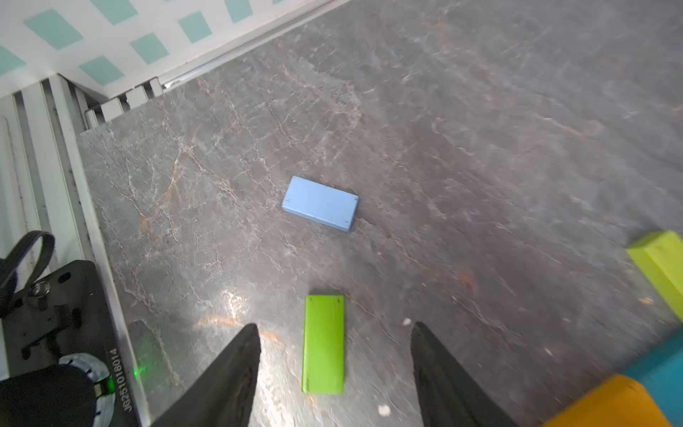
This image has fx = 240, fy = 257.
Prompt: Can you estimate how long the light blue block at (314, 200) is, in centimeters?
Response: It's 6.0 centimeters long.

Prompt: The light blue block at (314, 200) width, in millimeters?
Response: Looks like 30 millimeters.

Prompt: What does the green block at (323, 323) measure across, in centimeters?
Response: About 2.9 centimeters across.

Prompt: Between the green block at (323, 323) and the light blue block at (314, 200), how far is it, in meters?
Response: About 0.090 meters apart.

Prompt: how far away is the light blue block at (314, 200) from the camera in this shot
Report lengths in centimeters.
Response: Looks like 20.4 centimeters.

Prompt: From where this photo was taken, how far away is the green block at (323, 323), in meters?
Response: About 0.178 meters.

